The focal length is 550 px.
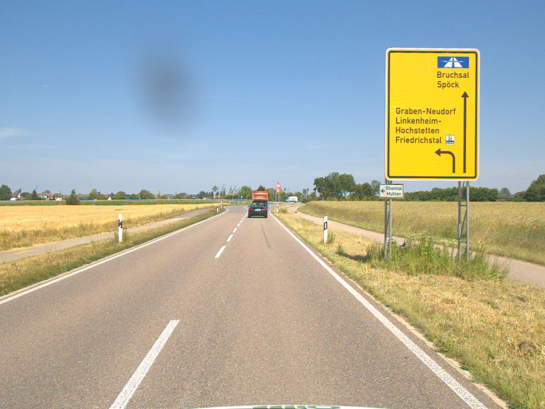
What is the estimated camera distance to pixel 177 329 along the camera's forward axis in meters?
6.62

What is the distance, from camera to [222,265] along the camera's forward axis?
43.5 feet

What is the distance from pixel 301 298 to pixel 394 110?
6146 mm

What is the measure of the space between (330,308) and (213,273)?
4.32 metres

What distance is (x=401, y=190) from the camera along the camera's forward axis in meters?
13.3

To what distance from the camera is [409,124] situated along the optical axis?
13224 millimetres

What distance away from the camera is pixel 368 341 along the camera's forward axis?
624 centimetres

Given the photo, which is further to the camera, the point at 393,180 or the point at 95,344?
the point at 393,180

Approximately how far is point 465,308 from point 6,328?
6.29 metres

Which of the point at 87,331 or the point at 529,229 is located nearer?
the point at 87,331

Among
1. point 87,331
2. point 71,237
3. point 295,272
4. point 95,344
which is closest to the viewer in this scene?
point 95,344

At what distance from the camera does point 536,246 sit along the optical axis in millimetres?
19972

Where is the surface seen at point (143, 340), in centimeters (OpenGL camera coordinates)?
(-144, -145, -615)

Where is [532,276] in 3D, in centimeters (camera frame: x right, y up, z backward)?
(644, -171, -1371)

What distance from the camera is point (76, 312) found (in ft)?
25.3

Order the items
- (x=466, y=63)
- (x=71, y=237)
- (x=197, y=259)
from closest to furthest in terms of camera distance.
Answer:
(x=466, y=63)
(x=197, y=259)
(x=71, y=237)

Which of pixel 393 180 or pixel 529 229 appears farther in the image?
pixel 529 229

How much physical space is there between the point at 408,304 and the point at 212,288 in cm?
353

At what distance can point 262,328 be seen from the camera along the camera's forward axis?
678cm

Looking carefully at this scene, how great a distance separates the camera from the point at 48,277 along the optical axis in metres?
11.3

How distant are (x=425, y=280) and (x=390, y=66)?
5100 millimetres

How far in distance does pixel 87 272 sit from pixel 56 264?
3.79 feet

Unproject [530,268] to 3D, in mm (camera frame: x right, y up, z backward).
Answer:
(7206, -1705, -15442)
